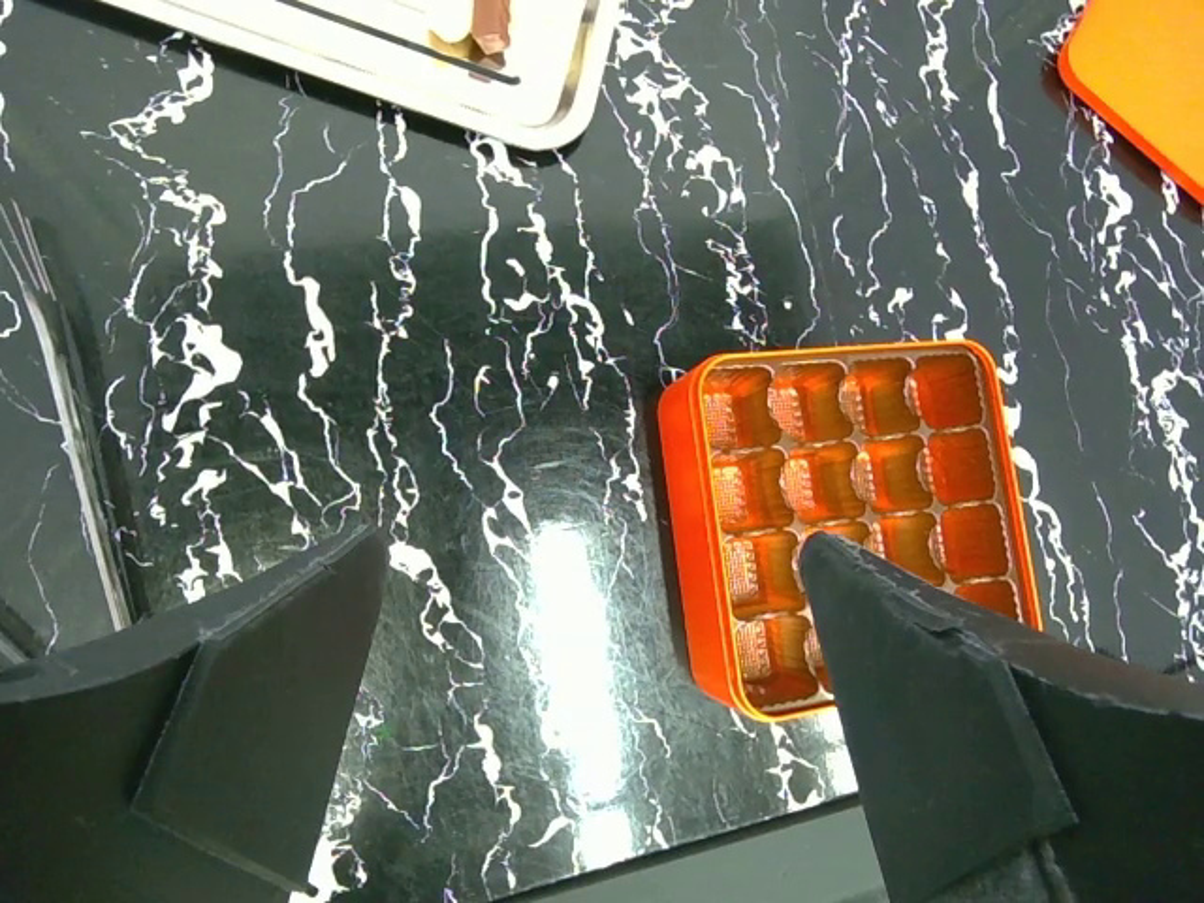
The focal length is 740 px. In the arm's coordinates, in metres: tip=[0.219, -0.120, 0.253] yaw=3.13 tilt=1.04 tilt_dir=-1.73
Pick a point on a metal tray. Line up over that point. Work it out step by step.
Metal tray: at (533, 102)
Spot straight below the gripper: (483, 566)
Error right in the image ≈ 0.017 m
Error up in the image ≈ 0.264 m
Image right, in the arm's axes = (cos(yaw), sin(yaw)) = (cos(3.13), sin(3.13)) = (-1.000, 0.012)
Image up, in the arm's axes = (-sin(yaw), cos(yaw)) = (-0.012, -1.000)
Move = error right · image right + error up · image up = 0.017 · (-1.000, 0.012) + 0.264 · (-0.012, -1.000) = (-0.020, -0.264) m
New position = tip + move = (0.219, -0.120) + (-0.020, -0.264) = (0.199, -0.384) m
Distance to move = √((-0.020)² + (-0.264)²) = 0.265 m
Lined up to begin with (within 0.02 m)? 0.265 ≥ 0.02, so no
